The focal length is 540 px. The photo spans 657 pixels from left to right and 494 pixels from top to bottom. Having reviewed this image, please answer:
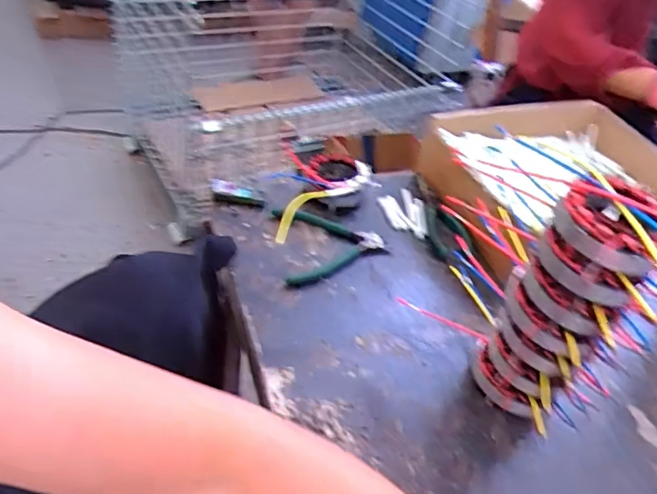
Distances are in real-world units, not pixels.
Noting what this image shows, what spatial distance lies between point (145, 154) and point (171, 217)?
26.7 cm

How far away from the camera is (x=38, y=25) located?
202.0 centimetres

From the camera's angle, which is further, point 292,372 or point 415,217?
point 415,217

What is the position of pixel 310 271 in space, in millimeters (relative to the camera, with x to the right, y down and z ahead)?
(-20, 28, 610)

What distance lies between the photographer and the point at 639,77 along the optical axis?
0.932 metres

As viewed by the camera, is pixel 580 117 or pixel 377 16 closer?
pixel 580 117

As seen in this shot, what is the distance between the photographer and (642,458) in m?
0.513

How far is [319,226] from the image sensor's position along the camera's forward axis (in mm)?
676

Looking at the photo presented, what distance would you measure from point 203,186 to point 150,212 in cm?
32.3

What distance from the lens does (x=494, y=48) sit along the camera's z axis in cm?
150.2

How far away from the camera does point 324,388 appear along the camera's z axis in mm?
509

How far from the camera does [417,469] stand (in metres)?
0.464

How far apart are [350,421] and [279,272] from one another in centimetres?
19.0

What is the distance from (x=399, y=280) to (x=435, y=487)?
245 millimetres

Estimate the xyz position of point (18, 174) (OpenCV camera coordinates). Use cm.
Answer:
(-96.1, -22.4, 166.6)

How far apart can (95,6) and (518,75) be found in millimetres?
1747

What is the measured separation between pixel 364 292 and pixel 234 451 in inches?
13.13

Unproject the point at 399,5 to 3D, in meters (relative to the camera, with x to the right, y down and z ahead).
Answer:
(0.225, -0.769, 1.711)

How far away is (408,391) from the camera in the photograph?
52.4 cm

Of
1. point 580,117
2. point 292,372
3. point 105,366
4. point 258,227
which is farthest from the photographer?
point 580,117

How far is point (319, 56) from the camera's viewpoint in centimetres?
191.6

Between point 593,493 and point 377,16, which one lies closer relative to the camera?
point 593,493

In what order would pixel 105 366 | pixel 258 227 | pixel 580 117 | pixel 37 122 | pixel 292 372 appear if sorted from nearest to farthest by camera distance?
pixel 105 366 → pixel 292 372 → pixel 258 227 → pixel 580 117 → pixel 37 122
